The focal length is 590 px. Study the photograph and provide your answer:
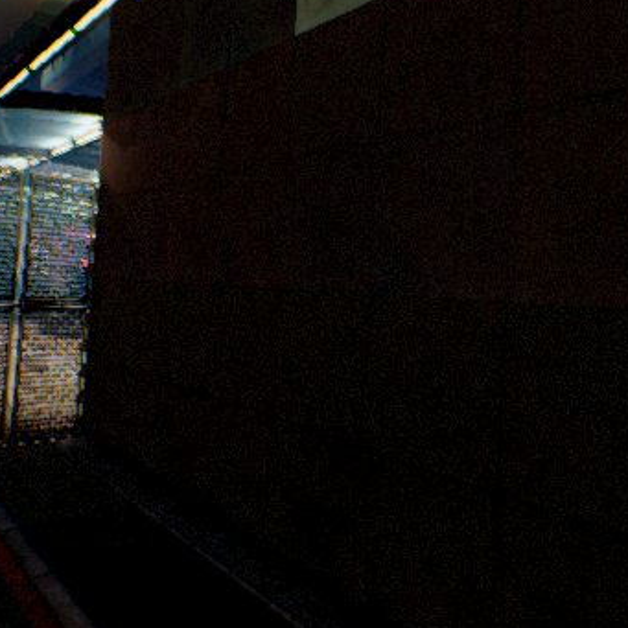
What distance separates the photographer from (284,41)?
6.96 m

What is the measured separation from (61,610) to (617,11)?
6759mm

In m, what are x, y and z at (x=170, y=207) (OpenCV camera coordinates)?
(-2.24, -1.74, 9.18)

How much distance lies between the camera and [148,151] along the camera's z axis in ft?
32.4

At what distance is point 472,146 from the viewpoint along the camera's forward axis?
4.87 metres

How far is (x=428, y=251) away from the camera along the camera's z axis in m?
5.24

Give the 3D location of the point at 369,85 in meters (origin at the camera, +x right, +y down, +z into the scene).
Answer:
(0.57, -2.37, 5.83)

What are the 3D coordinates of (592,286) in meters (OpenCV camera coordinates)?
(1.97, -0.22, 4.11)

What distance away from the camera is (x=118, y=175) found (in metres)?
10.8

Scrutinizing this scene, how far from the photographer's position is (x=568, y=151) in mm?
4222

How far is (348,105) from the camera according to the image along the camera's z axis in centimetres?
605

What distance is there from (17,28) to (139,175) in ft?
70.1

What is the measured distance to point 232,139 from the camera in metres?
7.81

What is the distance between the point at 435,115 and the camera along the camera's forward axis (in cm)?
517
